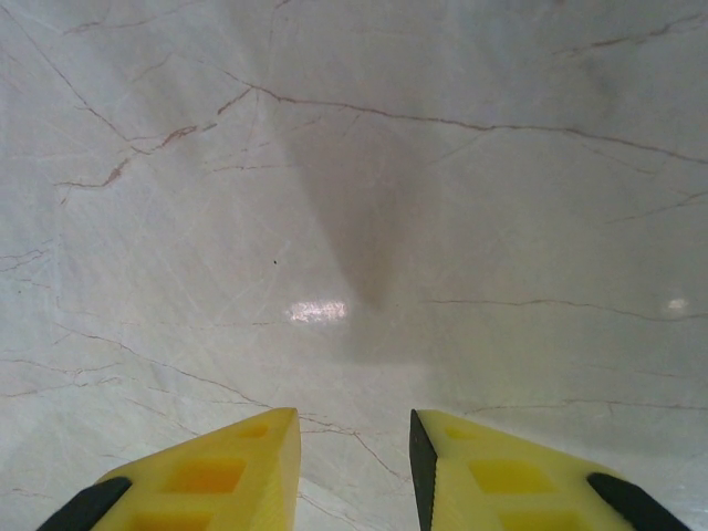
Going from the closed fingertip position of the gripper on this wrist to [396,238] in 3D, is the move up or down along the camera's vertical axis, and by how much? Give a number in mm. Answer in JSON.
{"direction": "up", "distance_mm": 41}

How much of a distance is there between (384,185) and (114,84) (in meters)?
0.065

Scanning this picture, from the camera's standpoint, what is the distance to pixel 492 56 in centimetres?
6.8

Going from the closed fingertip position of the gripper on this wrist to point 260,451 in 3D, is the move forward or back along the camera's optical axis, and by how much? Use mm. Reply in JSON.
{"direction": "back", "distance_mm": 22}

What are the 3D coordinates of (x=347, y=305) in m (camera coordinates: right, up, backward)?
(0.000, -0.009, -0.097)

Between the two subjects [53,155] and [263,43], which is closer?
[263,43]

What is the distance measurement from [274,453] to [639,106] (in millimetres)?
77

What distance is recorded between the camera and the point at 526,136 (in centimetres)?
7.1

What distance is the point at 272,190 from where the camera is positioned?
92 mm

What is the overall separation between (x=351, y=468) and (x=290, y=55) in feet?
0.340

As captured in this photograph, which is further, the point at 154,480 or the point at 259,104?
the point at 259,104

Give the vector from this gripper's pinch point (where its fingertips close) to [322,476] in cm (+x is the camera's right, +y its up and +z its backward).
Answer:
(-0.9, -2.6, -3.3)

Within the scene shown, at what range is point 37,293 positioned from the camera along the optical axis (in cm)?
13.9

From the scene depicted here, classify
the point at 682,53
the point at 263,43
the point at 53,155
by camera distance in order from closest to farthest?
1. the point at 682,53
2. the point at 263,43
3. the point at 53,155

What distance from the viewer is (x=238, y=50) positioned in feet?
0.268

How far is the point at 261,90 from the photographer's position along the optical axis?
0.083m

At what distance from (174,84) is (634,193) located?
0.088 metres

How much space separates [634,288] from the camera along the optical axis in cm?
7.4

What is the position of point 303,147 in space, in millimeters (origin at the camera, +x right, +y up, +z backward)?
(-9, 23, -85)

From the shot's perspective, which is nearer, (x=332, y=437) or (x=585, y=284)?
(x=585, y=284)

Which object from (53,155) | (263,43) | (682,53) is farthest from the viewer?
(53,155)

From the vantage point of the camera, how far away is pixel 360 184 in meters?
0.084

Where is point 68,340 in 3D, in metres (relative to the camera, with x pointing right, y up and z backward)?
(-0.094, -0.025, -0.144)

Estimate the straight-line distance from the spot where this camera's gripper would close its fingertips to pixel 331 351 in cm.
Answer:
2.0

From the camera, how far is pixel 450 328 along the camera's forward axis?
0.297 feet
